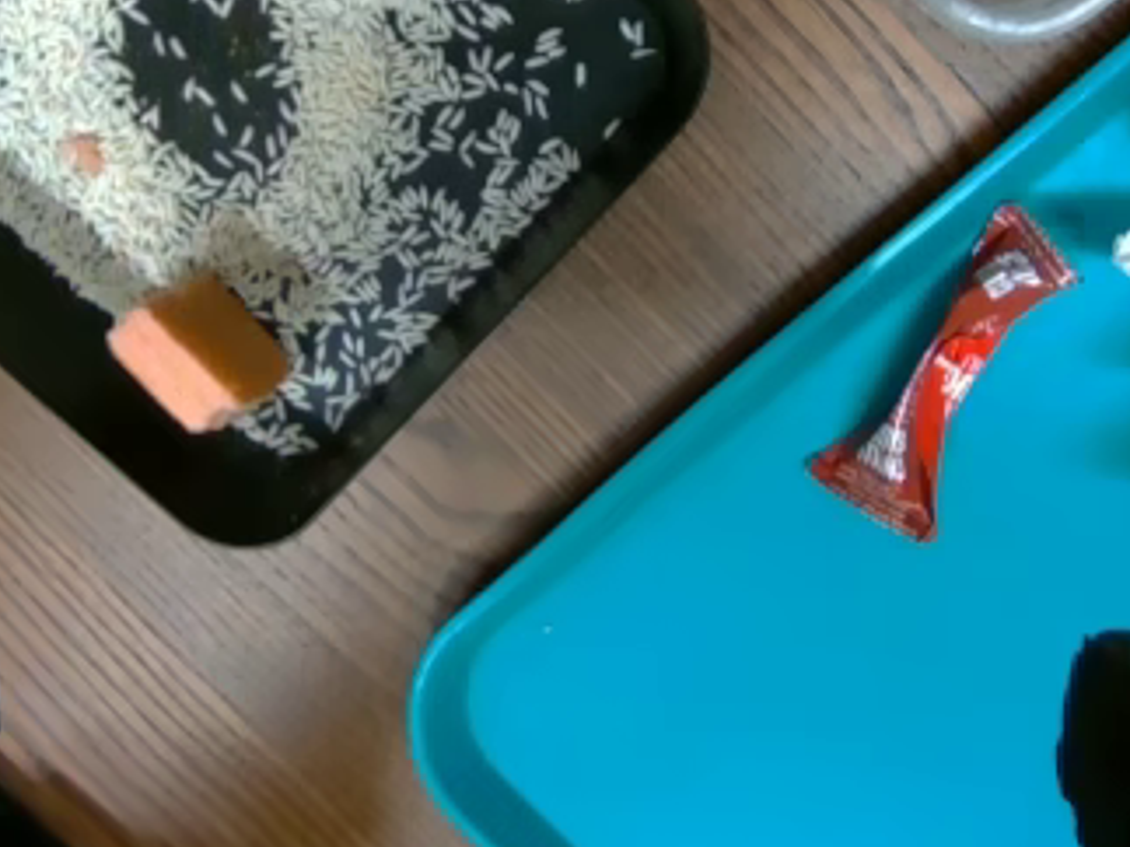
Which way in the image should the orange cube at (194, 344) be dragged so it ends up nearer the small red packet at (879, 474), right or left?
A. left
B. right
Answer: B. right
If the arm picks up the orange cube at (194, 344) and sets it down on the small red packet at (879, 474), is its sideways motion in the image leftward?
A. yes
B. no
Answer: B. no
